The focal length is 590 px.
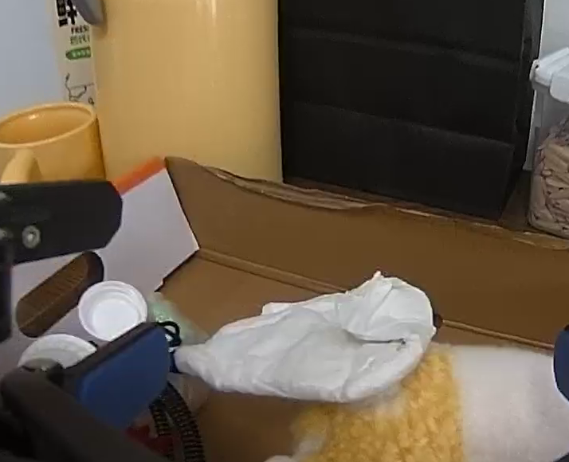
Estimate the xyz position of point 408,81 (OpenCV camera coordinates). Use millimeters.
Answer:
(93, -113, 434)

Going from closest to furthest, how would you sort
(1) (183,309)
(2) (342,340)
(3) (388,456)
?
(3) (388,456) → (2) (342,340) → (1) (183,309)

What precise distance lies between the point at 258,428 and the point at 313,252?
0.124 m

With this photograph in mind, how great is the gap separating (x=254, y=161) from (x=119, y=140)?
0.099m

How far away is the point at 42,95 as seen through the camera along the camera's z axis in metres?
0.845

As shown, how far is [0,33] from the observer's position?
2.764 feet

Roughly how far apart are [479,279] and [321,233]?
0.094m

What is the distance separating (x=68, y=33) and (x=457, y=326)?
1.352 feet

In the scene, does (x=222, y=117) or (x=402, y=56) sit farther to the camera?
(x=402, y=56)

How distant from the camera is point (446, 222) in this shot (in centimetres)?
30.1

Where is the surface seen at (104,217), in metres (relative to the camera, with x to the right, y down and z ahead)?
(-0.047, -0.003, 0.151)

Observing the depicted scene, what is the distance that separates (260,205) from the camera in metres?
0.357

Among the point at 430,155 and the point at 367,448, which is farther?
the point at 430,155

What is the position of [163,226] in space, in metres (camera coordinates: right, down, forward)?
(-0.078, -0.002, 0.376)

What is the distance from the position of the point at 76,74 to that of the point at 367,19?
271mm

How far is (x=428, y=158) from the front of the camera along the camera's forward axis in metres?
0.450

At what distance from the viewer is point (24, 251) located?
123 mm

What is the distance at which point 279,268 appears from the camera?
375 mm

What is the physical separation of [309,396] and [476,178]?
31.1 cm

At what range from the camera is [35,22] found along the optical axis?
78.7cm

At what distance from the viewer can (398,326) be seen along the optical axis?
17.6 cm

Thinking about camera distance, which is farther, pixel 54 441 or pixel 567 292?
pixel 567 292

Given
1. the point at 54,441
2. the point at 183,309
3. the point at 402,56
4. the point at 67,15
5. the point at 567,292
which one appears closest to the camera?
the point at 54,441
